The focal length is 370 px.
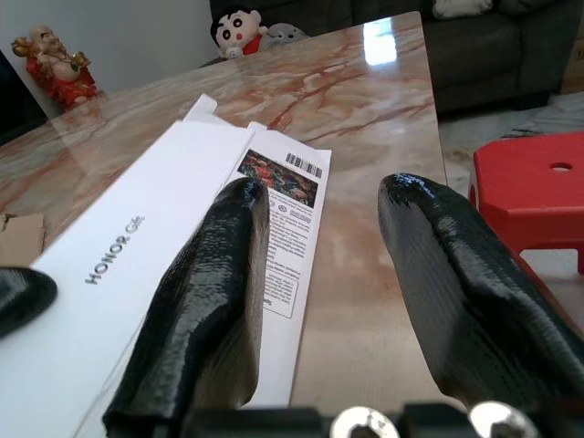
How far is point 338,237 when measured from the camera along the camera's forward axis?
0.200 m

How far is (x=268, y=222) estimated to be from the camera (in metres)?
0.101

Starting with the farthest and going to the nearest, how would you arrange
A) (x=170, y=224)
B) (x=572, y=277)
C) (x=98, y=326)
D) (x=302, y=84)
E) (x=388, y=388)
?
(x=572, y=277)
(x=302, y=84)
(x=170, y=224)
(x=98, y=326)
(x=388, y=388)

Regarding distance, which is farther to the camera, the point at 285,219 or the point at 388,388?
the point at 285,219

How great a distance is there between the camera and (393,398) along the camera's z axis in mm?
123

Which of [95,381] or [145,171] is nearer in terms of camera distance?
[95,381]

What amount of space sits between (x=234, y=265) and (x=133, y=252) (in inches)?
5.88

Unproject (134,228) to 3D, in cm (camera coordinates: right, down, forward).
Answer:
(-8.5, 0.8, 20.3)

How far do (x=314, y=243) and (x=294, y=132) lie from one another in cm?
17.2

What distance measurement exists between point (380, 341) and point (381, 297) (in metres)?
0.023

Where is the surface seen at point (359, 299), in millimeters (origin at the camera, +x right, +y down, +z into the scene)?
(31, 37, 161)

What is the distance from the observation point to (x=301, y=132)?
0.342 m

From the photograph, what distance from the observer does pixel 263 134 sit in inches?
10.50

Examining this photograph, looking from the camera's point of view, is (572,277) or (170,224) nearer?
(170,224)

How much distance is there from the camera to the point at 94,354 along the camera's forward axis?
0.147 m

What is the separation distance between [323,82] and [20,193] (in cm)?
39.4

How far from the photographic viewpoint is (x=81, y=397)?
138 millimetres

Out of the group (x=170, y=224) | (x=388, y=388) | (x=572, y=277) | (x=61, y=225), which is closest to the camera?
(x=388, y=388)

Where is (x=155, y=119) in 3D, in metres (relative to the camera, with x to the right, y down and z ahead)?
(-0.205, -0.146, 0.562)

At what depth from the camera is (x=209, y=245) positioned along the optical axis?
0.210 ft

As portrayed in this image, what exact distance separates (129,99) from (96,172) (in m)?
0.456

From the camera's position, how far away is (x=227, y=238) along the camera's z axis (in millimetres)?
65

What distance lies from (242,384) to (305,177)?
0.186 meters
